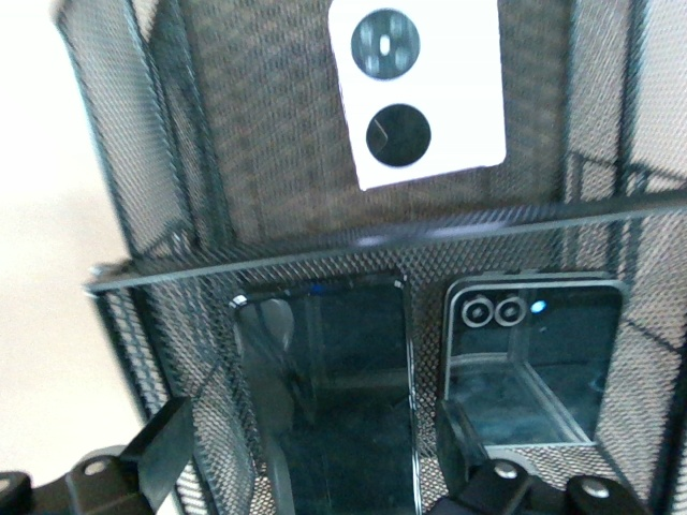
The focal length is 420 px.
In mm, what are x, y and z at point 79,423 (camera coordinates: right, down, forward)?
(-226, 139, 348)

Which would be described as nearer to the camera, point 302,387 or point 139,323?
point 139,323

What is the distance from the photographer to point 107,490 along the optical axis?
0.321 ft

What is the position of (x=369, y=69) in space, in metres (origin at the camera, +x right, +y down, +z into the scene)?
(0.011, -0.086, 0.187)

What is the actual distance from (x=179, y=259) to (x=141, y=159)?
0.204 ft

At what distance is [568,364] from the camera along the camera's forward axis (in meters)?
0.178

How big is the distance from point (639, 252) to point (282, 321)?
0.619 feet

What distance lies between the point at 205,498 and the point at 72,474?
0.122 meters

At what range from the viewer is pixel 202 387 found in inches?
8.31

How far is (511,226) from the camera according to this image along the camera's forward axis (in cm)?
13.7

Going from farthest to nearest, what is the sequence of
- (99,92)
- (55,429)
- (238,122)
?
1. (55,429)
2. (238,122)
3. (99,92)

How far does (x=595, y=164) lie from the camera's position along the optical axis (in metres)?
0.254

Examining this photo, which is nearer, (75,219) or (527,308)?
(527,308)

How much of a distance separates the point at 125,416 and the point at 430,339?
29.7 cm

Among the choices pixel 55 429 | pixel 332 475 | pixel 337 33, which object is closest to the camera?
pixel 337 33

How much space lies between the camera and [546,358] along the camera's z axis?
0.177m

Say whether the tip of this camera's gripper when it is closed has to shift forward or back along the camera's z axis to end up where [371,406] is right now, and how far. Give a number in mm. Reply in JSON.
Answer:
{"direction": "forward", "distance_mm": 31}

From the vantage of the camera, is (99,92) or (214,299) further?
(214,299)

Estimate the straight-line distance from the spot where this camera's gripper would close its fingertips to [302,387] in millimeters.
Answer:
30

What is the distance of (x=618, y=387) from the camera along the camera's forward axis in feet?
0.826

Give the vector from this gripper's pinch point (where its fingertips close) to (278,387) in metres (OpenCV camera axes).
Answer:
(-0.021, 0.000, 0.029)

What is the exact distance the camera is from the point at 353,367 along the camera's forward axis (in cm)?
18.6

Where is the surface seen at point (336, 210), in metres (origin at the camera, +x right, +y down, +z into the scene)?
(-0.007, -0.034, 0.294)

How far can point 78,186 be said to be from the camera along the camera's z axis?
0.923 ft

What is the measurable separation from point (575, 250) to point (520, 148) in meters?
0.081

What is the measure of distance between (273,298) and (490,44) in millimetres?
149

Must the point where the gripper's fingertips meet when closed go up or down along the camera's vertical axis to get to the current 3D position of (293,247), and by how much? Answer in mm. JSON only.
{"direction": "up", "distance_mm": 64}
